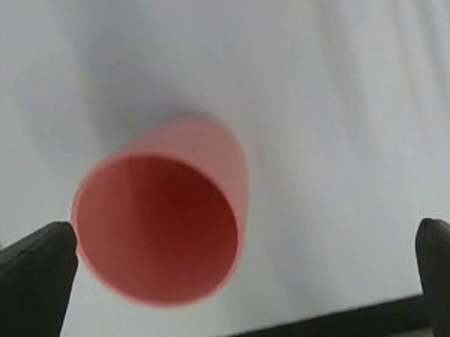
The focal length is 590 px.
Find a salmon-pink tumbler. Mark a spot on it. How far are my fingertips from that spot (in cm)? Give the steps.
Where the fingertips would meet: at (244, 235), depth ≈ 14.9 cm
Salmon-pink tumbler: at (161, 209), depth ≈ 32.3 cm
Forward = object depth − fingertip depth = 32.3 − 14.9 = 17.4 cm
Right of the fingertips ≈ -4.8 cm
Down from the fingertips ≈ 0.7 cm
Total distance = √(forward² + right² + down²) = √(17.4² + (-4.8)² + 0.7²) = 18.1 cm
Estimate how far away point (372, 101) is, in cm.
33.6
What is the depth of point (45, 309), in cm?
12.8
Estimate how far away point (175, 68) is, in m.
0.341
